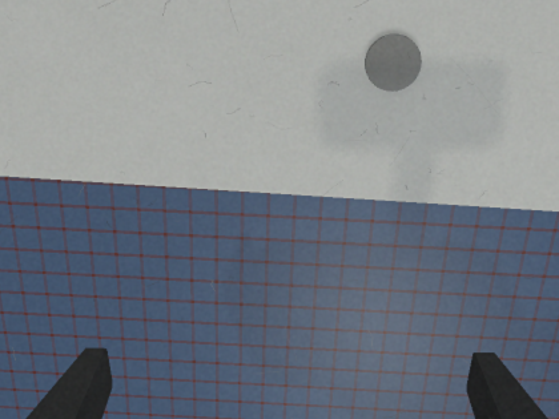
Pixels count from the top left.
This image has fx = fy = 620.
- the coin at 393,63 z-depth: 0.23 meters.
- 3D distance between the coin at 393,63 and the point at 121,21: 0.10 meters.
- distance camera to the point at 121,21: 0.24 meters.
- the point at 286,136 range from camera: 0.25 meters.
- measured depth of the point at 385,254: 0.27 meters.
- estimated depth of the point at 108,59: 0.24 meters.
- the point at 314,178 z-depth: 0.26 meters.
